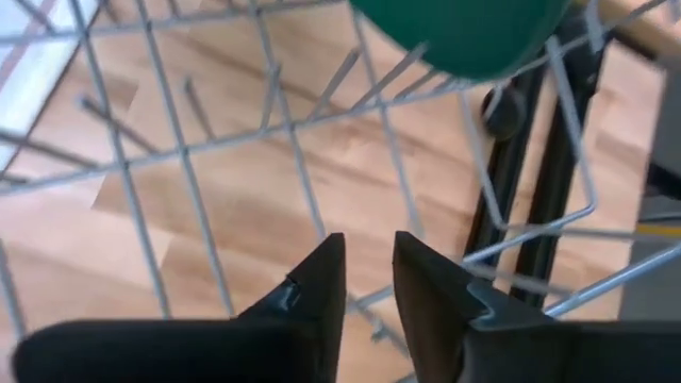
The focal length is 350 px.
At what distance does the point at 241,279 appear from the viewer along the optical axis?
247 mm

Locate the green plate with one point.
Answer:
(467, 31)

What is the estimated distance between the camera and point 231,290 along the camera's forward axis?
245 millimetres

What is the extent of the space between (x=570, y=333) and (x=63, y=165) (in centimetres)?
27.8

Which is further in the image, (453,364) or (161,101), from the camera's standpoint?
(161,101)

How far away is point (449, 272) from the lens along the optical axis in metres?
0.074

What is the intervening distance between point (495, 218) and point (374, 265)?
0.382 feet

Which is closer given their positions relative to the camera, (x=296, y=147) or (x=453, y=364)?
(x=453, y=364)

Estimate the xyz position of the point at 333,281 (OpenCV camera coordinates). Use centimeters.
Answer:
(-0.1, 1.9, 7.1)

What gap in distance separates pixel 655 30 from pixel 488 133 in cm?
25.1

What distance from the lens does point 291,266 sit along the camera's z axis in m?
0.257

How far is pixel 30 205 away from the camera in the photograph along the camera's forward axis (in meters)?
0.216

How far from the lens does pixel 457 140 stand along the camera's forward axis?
11.73 inches

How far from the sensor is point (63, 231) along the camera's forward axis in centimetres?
22.0

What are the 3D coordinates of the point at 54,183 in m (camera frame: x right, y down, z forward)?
(-0.184, -0.004, 0.220)

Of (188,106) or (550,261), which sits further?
(550,261)

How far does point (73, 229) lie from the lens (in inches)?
8.72

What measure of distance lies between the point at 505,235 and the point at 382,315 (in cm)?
12.9
